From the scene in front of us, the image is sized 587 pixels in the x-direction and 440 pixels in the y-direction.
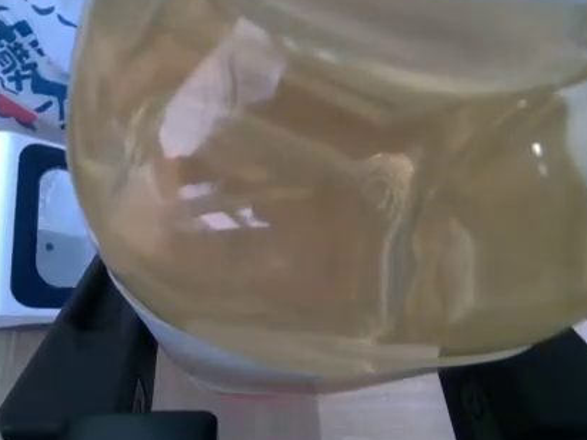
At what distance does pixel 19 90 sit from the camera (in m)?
0.24

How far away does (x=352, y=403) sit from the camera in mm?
484

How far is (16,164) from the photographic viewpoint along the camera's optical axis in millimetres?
208

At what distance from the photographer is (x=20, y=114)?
10.20 inches

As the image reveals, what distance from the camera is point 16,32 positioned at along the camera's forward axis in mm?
218

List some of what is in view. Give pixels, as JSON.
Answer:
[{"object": "bottle", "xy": [359, 171]}]

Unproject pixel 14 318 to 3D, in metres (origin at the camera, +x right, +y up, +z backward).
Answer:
(-0.126, -0.045, -0.194)

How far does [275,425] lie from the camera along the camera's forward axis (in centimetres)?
42.8

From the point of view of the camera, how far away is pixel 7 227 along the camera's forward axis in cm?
19.6

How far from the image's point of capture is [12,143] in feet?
0.69
